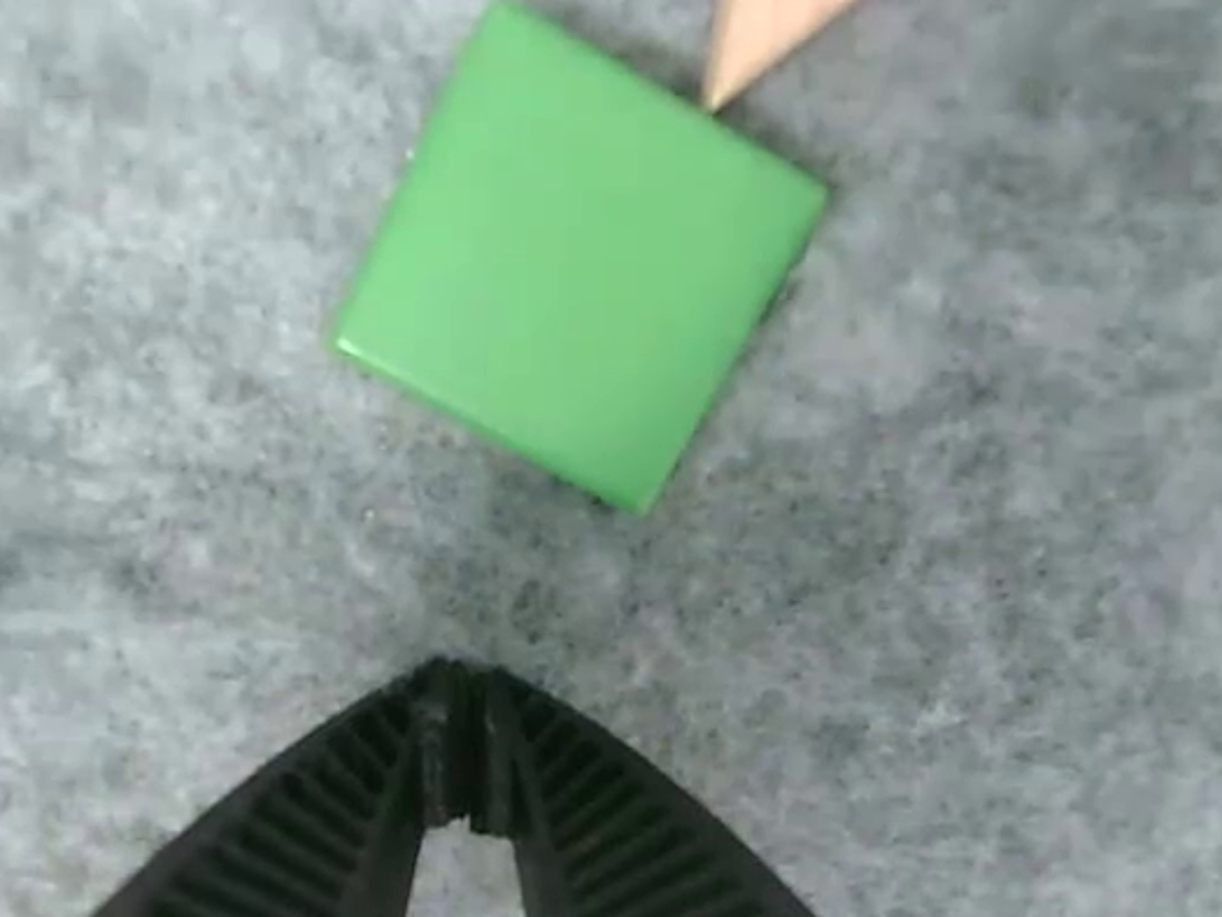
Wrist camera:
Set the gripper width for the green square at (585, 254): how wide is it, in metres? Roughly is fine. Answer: It's about 0.03 metres across.
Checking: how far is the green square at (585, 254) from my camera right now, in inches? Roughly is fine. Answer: Approximately 4 inches.
